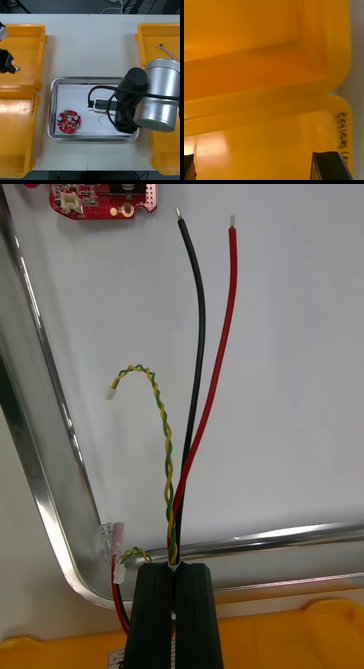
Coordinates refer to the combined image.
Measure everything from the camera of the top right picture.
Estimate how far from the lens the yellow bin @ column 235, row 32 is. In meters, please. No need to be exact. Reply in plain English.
The distance from the camera to the yellow bin @ column 235, row 32 is 0.23 meters.
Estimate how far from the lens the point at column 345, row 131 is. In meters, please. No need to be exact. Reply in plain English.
The distance from the camera to the point at column 345, row 131 is 0.22 meters.
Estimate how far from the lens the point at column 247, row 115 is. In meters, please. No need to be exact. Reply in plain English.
The distance from the camera to the point at column 247, row 115 is 0.20 meters.
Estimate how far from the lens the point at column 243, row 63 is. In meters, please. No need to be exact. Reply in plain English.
The distance from the camera to the point at column 243, row 63 is 0.23 meters.
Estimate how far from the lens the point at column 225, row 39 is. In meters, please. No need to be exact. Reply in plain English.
The distance from the camera to the point at column 225, row 39 is 0.24 meters.
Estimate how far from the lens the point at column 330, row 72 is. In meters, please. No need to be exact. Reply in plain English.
The distance from the camera to the point at column 330, row 72 is 0.19 meters.
